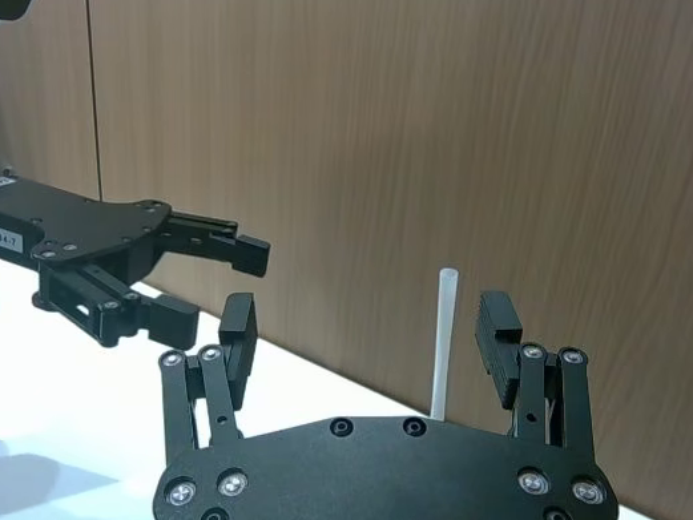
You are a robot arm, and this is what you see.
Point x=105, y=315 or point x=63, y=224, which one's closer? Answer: Point x=105, y=315.
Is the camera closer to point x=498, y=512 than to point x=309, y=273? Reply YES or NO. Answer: YES.
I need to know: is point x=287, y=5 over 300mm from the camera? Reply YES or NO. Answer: YES.
